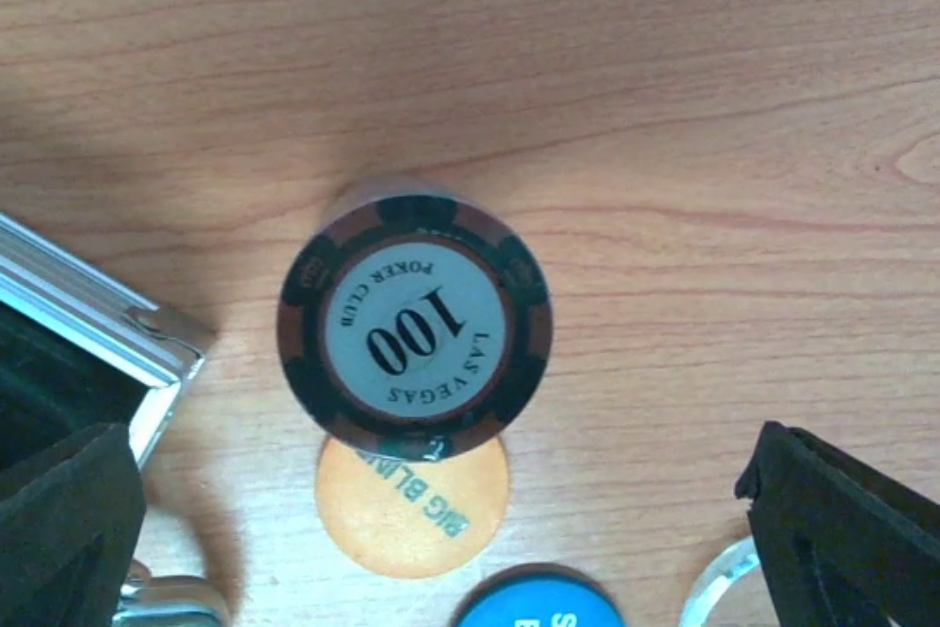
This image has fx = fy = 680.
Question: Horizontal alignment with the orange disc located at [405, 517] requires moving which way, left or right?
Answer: Left.

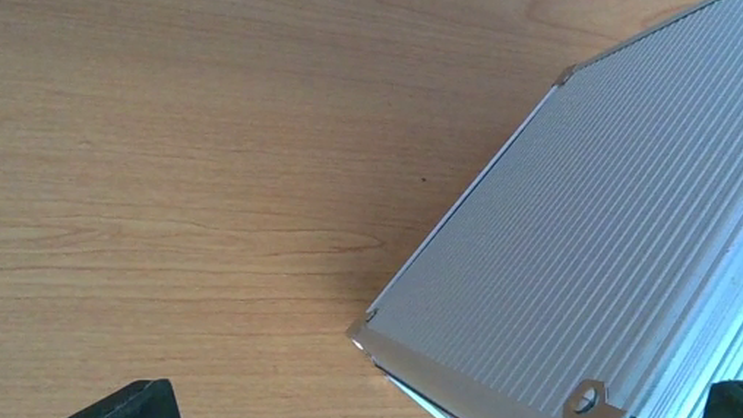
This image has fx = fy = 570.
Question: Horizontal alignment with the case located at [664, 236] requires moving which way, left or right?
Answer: Right.

